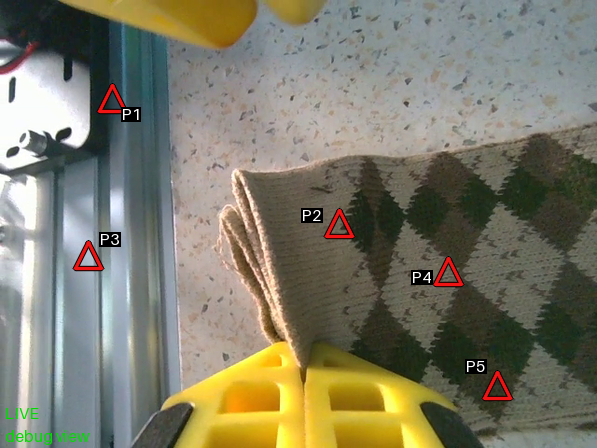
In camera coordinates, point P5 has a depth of 96 mm.
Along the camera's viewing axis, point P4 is 103 mm out.
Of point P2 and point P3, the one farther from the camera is point P3.
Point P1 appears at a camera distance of 176 mm.
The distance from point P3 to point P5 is 168 mm.
